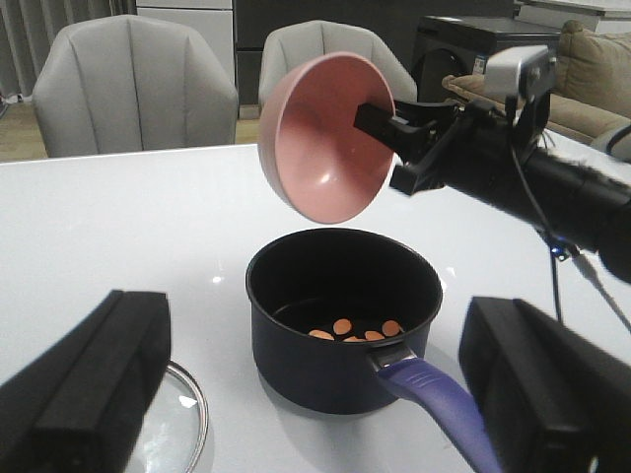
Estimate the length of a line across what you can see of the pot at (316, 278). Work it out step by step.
Actual size ≈ 14.9 cm
Opposite edges: (358, 412), (417, 253)
Apparent size = √((417 − 358)² + (412 − 253)²) = 170 px
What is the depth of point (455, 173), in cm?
35.6
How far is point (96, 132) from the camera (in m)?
1.25
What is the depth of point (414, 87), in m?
1.40
